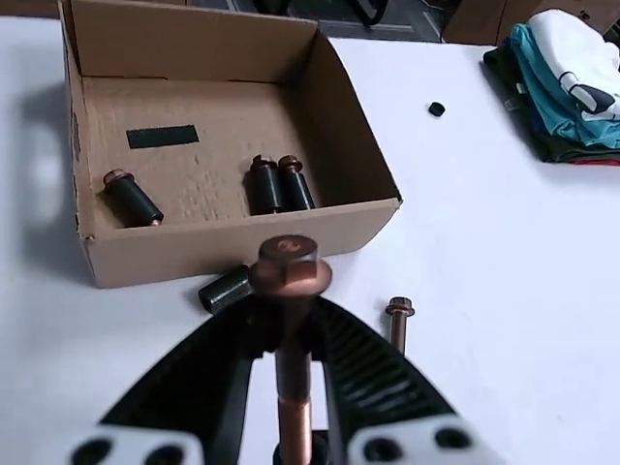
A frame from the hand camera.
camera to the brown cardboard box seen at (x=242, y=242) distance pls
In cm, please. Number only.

25.9

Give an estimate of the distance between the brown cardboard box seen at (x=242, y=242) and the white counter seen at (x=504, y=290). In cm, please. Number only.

22.2

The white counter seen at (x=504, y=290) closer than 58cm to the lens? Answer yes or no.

yes

